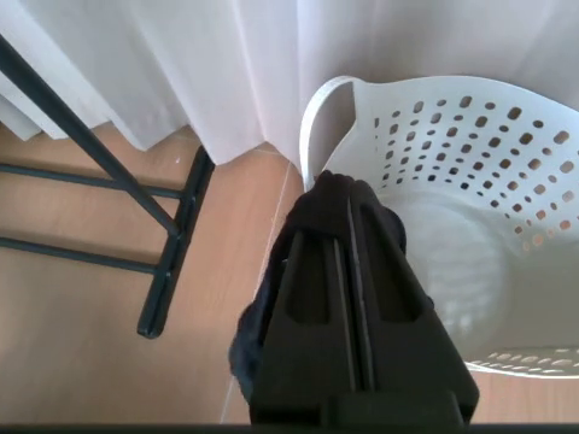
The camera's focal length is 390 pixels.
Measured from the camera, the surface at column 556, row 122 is 53.1 cm away.
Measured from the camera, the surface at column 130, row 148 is 92.9 cm away.
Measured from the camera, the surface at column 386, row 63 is 57.4 cm away.
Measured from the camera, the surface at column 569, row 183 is 56.4 cm away.
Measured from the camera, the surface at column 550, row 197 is 60.7 cm away.
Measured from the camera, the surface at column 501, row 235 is 73.5 cm away.
